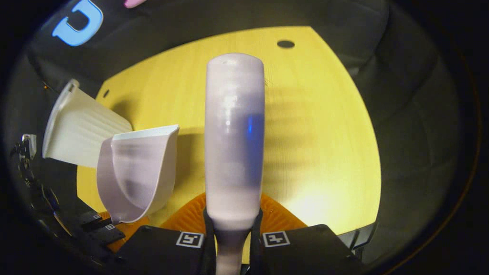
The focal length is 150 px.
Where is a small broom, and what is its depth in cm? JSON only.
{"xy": [234, 148], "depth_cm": 8.7}
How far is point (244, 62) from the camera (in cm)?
8.7
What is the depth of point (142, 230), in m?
0.061
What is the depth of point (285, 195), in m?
0.207
